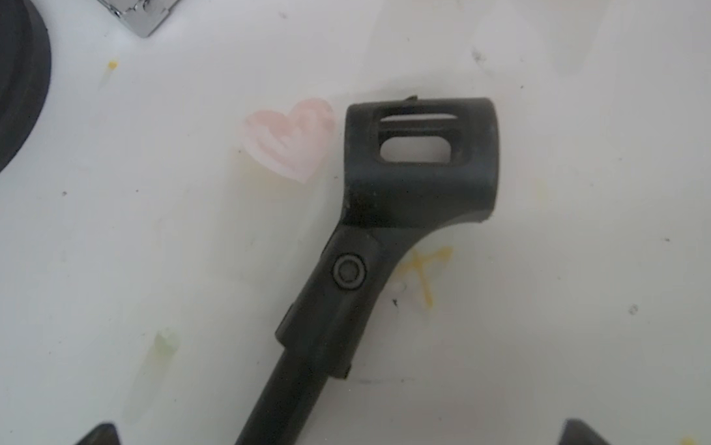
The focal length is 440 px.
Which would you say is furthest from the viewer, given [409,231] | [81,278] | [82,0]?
[82,0]

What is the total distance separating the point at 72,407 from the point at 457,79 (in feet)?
0.578

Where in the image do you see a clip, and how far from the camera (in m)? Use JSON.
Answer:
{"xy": [332, 324], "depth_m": 0.131}

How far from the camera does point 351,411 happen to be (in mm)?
147

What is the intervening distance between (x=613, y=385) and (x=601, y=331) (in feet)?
0.050

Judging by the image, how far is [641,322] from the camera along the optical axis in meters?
0.147

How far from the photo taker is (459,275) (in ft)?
0.502

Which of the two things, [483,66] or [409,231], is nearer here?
[409,231]

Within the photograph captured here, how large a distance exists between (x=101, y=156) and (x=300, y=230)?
0.086m

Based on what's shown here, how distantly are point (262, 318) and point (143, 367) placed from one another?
44 mm

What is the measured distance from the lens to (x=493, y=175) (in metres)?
0.129

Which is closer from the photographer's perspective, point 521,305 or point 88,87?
point 521,305

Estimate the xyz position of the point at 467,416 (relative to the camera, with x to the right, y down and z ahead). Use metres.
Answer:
(0.035, 0.057, 0.144)

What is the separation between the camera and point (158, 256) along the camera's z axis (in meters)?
0.160

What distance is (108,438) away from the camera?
0.299ft

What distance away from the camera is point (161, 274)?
0.158 meters

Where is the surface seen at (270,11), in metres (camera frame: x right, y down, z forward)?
(-0.036, -0.083, 0.179)

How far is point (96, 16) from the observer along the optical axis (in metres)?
0.183
